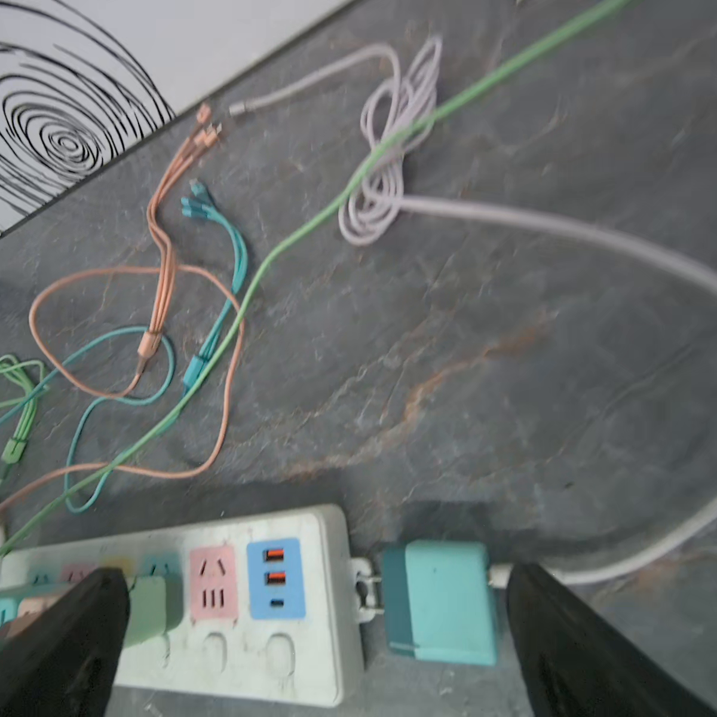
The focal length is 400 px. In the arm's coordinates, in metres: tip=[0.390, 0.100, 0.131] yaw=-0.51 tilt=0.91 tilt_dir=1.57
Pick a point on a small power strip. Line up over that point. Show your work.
Small power strip: pixel (262, 638)
Where the gripper would land: (445, 532)
Gap right in the image ≈ -0.089 m
Gap up in the image ≈ -0.048 m
Image right, in the arm's axes = (cos(yaw), sin(yaw)) = (cos(-0.51), sin(-0.51)) = (0.873, -0.488)
Image up, in the arm's axes = (-sin(yaw), cos(yaw)) = (0.488, 0.873)
Move = gap right * image right + gap up * image up = -0.089 * (0.873, -0.488) + (-0.048) * (0.488, 0.873) = (-0.101, 0.002) m
Target = tip + move = (0.390, 0.100) + (-0.101, 0.002) = (0.289, 0.102) m
Distance to move = sqrt((-0.101)^2 + 0.002^2) = 0.101 m
Lined up before moving (within 0.02 m)? 0.101 >= 0.02, so no
